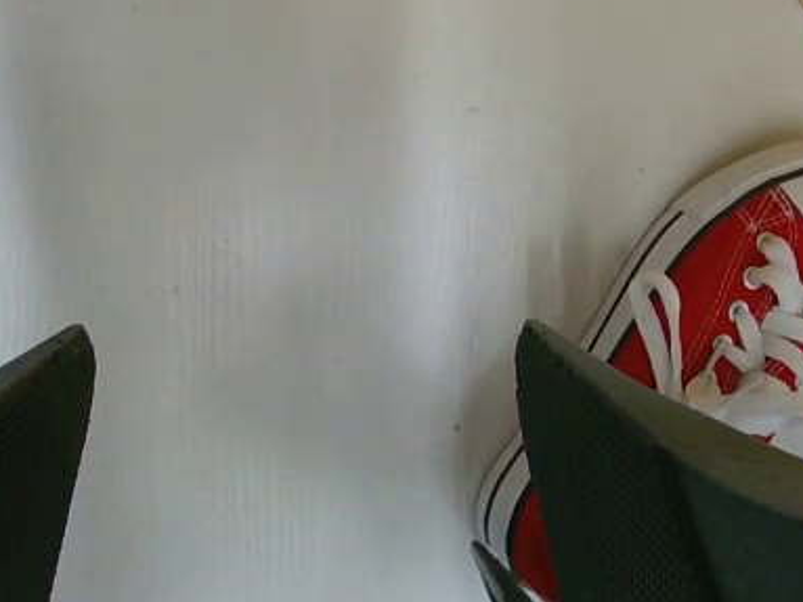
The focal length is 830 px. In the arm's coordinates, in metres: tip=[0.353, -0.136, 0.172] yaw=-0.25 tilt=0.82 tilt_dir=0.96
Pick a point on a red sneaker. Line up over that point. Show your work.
Red sneaker: at (722, 309)
Spot straight below the gripper: (148, 236)
Offset right in the picture ≈ 0.239 m
Offset up in the picture ≈ -0.038 m
Picture right, in the arm's axes = (cos(yaw), sin(yaw)) = (cos(-0.25), sin(-0.25)) = (0.969, -0.247)
Picture up, in the arm's axes = (-sin(yaw), cos(yaw)) = (0.247, 0.969)
Move = offset right × picture right + offset up × picture up = 0.239 × (0.969, -0.247) + (-0.038) × (0.247, 0.969) = (0.222, -0.096) m
Goal = tip + move = (0.353, -0.136) + (0.222, -0.096) = (0.575, -0.232) m
Distance to move = √(0.222² + (-0.096)²) = 0.242 m
Lined up before the move (within 0.02 m)? 0.242 ≥ 0.02, so no
